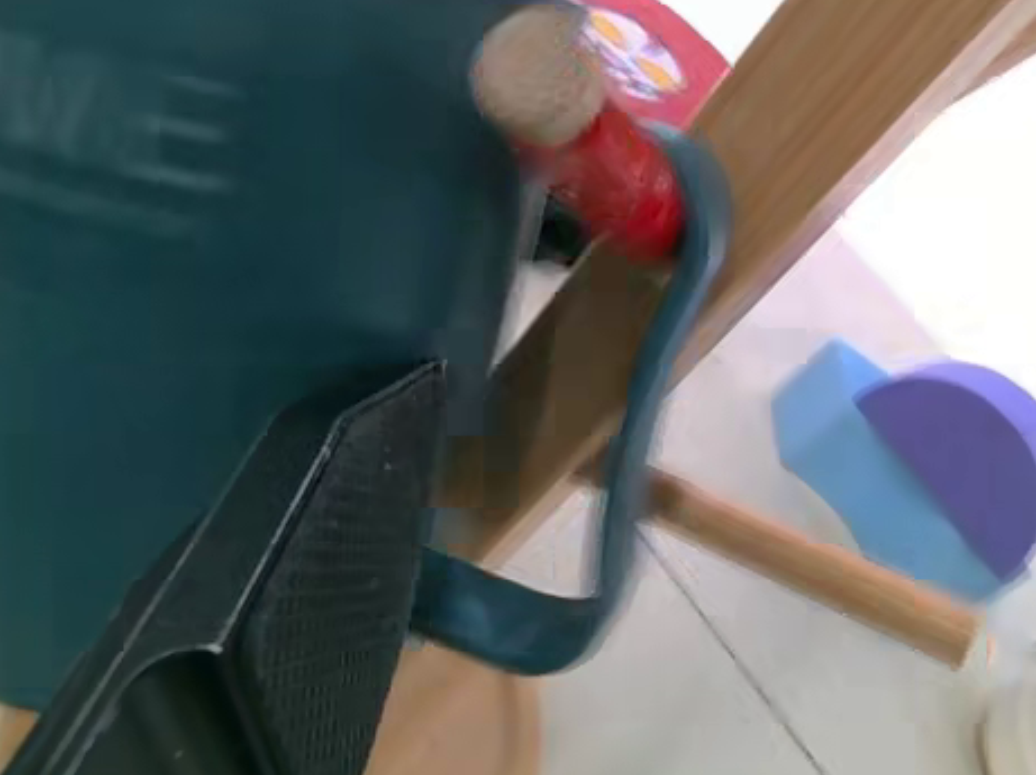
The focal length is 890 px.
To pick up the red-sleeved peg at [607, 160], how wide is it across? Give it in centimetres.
Approximately 1 centimetre
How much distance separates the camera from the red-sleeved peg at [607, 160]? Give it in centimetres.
Approximately 9 centimetres
